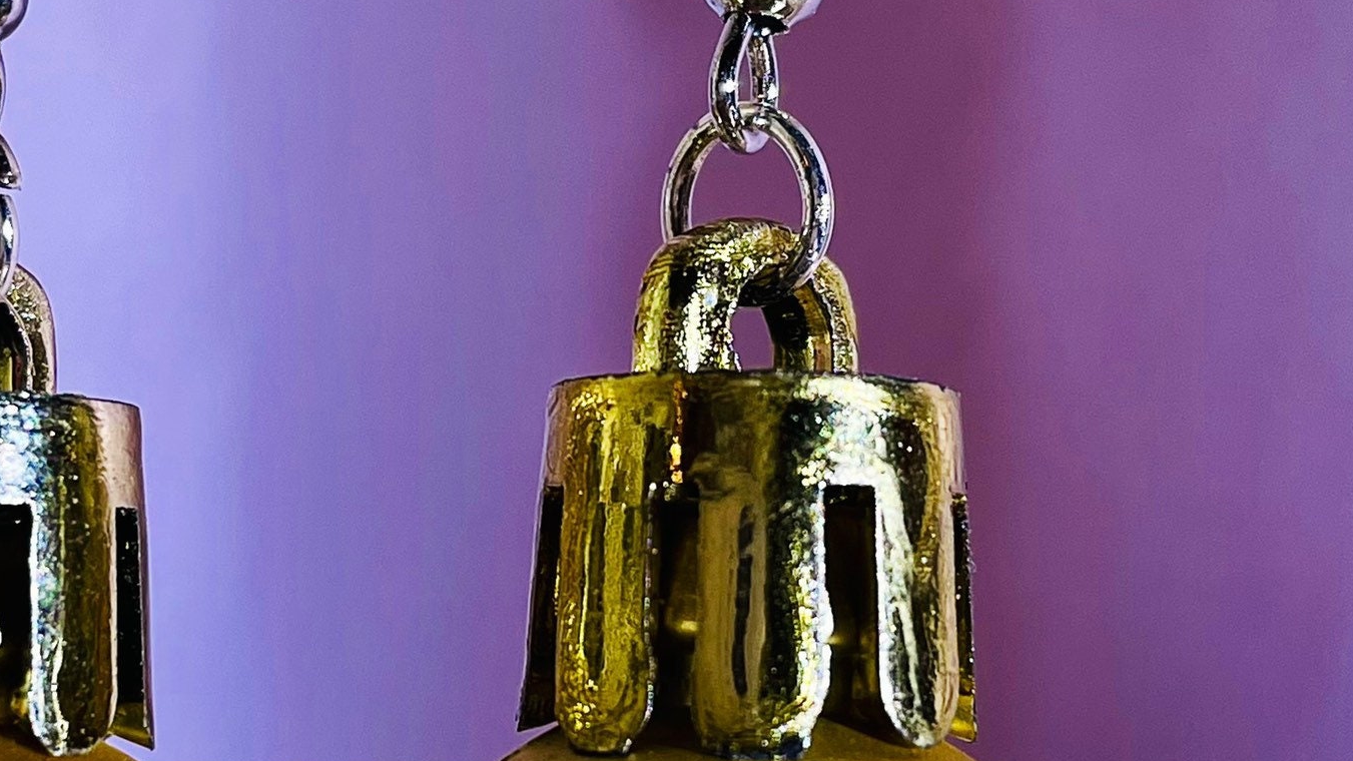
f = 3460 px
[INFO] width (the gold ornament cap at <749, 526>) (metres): 0.010
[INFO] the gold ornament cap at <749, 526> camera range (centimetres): 8.5
